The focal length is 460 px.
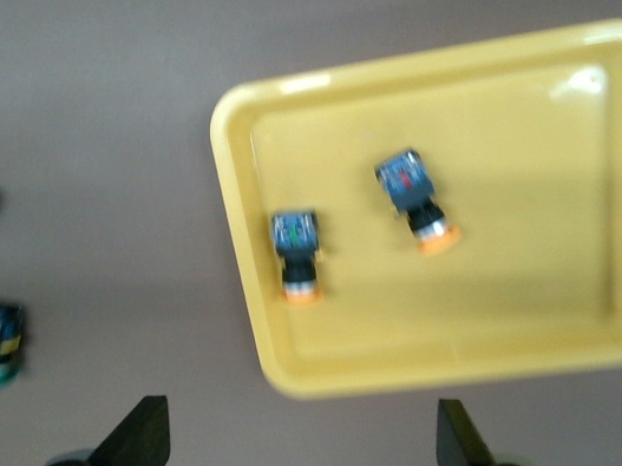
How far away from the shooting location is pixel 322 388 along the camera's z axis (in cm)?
40.4

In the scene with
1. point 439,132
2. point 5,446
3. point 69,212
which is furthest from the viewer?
point 5,446

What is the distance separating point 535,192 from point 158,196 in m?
0.320

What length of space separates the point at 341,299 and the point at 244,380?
0.415 ft

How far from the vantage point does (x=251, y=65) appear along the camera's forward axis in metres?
0.373

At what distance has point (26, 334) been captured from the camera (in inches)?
18.06

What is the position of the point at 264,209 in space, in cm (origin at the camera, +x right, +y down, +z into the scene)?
(-3.9, -2.0, 39.7)

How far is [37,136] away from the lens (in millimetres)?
412

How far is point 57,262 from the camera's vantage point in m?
0.437

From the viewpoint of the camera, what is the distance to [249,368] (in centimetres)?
43.6

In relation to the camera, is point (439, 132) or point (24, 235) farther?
point (24, 235)

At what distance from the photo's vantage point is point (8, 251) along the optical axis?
0.440 metres

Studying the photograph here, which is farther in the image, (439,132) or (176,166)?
(176,166)

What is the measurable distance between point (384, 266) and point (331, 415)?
0.159 meters

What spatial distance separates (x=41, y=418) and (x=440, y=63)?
0.510 m

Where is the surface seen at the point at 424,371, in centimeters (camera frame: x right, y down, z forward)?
(9.8, 11.9, 38.6)

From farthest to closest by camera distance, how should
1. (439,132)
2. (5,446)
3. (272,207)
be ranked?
(5,446)
(272,207)
(439,132)

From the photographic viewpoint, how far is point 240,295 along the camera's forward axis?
0.421 meters

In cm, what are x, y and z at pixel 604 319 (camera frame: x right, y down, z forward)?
(25.6, 7.5, 37.9)

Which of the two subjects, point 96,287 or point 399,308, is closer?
point 399,308

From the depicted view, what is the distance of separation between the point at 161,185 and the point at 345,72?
0.187m

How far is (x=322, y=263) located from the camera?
0.403m

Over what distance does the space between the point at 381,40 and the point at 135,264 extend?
29.0 centimetres
